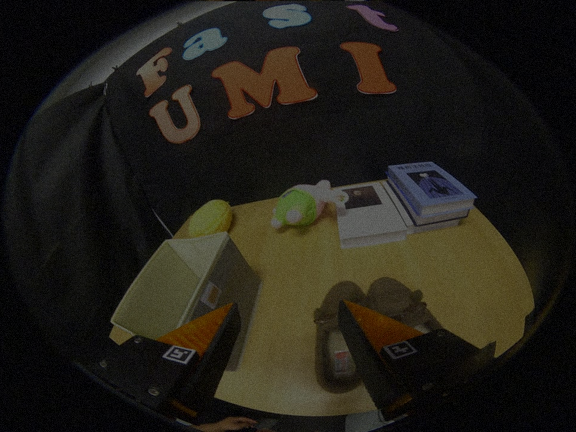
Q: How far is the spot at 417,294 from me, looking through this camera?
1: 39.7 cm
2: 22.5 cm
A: 2
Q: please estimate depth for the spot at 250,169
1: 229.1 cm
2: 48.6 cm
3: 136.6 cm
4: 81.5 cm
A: 4
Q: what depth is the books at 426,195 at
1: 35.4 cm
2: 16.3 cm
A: 1
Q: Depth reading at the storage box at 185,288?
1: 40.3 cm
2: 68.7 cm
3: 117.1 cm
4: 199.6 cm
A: 1
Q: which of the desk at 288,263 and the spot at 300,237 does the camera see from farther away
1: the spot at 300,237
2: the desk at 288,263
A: 1
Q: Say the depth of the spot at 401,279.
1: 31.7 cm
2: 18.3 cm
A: 1
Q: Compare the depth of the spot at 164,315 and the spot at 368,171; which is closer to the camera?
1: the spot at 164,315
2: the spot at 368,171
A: 1
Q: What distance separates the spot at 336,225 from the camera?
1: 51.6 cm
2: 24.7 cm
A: 1
